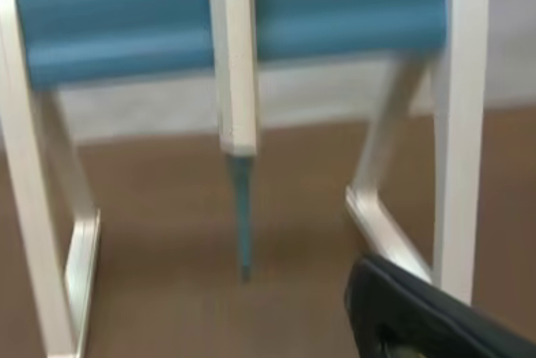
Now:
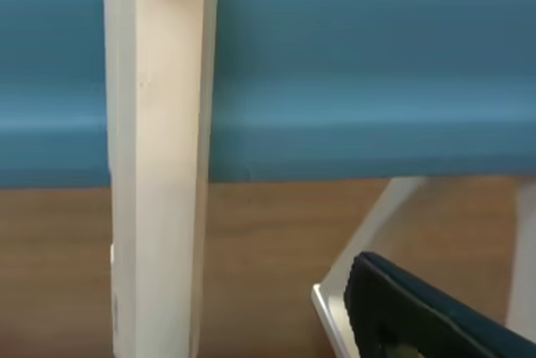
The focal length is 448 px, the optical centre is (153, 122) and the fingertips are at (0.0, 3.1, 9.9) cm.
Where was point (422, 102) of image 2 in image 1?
[362, 15]
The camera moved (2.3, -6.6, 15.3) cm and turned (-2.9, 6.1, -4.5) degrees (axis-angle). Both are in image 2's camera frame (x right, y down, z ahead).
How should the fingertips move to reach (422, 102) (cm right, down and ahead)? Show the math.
Match in image 1: (362, 15)
Lens distortion: small
Without the rotation = (362, 15) rotated by (2.9, -6.1, 4.5) degrees = (317, 10)
Disparity in x = 317 - 422 = -105 px
Pixels from centre = 317 - 153 = 164 px
Depth = (focal length * move right - pixels from centre * move ahead) / disparity = (448 * 2.3 - 164 * 15.3) / (-105) = (1030.4 - 2509.2) / (-105) = -1478.8 / (-105) = 14.1 cm
Right of the camera = (x - centre x) * depth / focal length = (422 - 153) * 14.1 / 448 = 8.5 cm
Down from the camera = (y - centre y) * depth / focal length = (102 - 122) * 14.1 / 448 = -0.6 cm
Offset = (right, down, depth) - fingertips = (8.5, -0.6, 14.1) - (0.0, 3.1, 9.9) = (8.5, -3.7, 4.2) cm
Between the fingers? no
